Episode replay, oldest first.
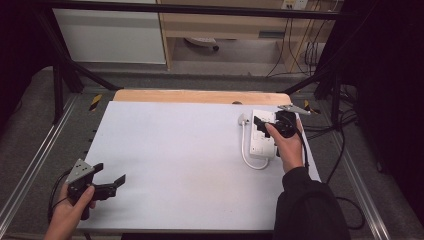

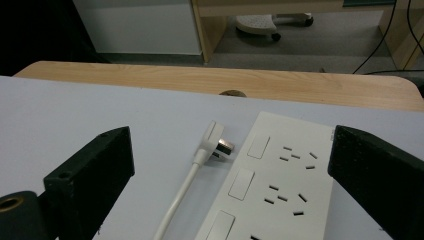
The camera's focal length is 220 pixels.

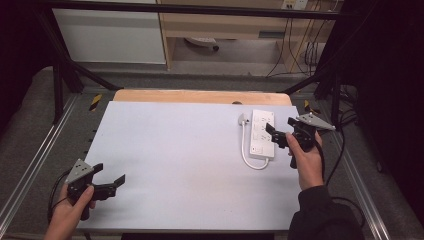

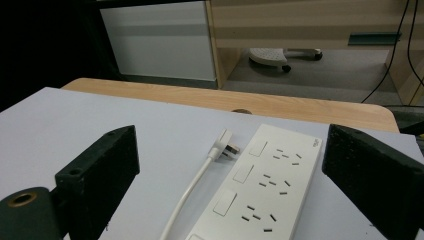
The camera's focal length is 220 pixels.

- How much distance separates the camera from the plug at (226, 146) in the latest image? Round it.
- Close to 0.30m.
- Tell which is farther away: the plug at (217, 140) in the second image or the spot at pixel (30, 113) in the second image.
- The more distant is the spot at pixel (30, 113) in the second image.
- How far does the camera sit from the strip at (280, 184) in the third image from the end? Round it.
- It's about 0.19m away.
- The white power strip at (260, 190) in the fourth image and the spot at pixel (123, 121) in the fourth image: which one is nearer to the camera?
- The closer one is the white power strip at (260, 190) in the fourth image.
